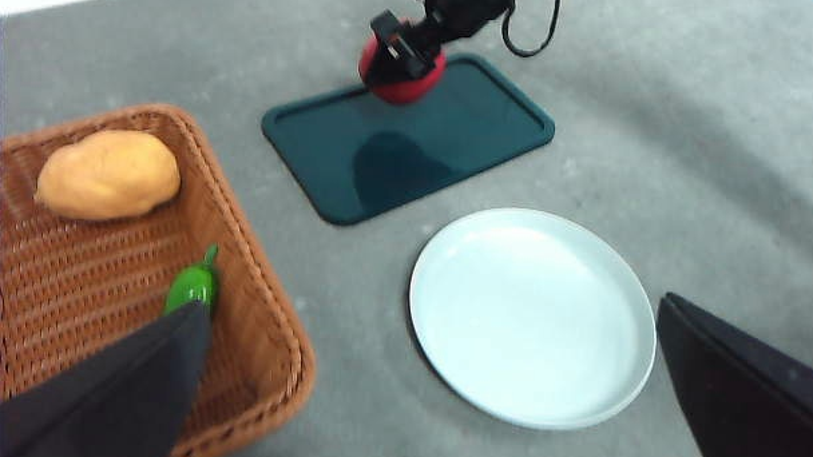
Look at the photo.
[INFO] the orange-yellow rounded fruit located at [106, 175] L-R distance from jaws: left by 236 millimetres
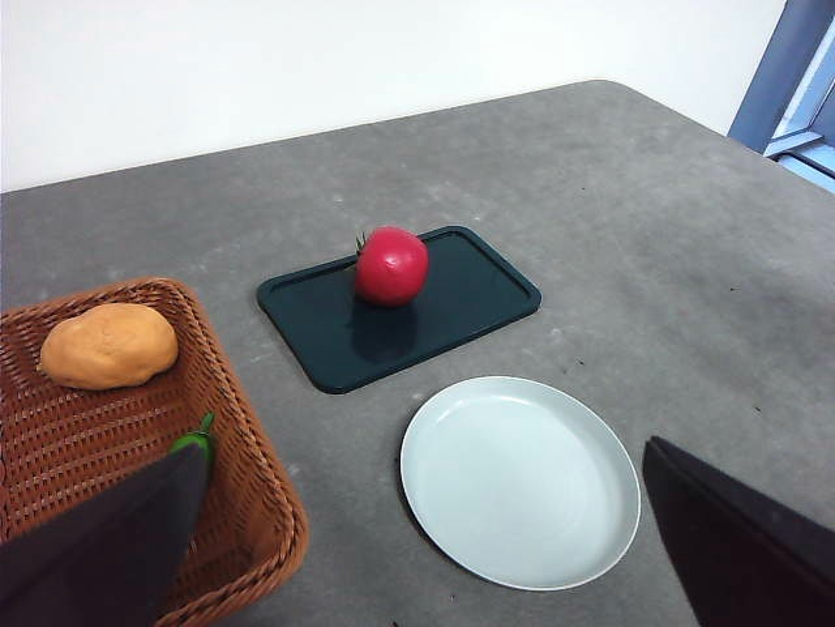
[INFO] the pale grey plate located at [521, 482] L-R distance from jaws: right by 73 millimetres
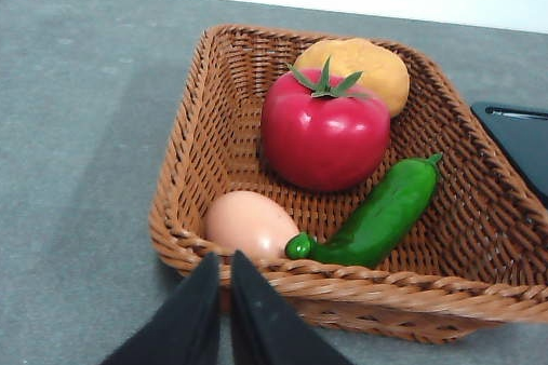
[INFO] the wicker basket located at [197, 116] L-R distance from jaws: left by 18 millimetres
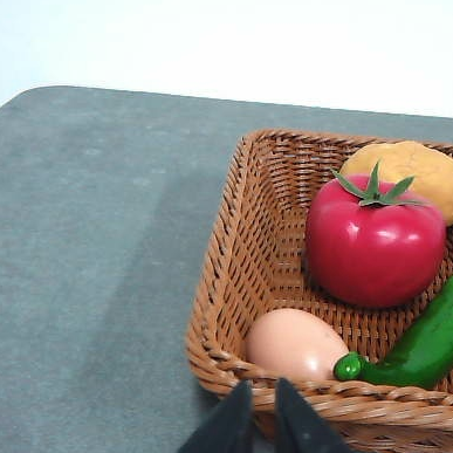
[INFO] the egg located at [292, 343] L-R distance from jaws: right by 12 millimetres
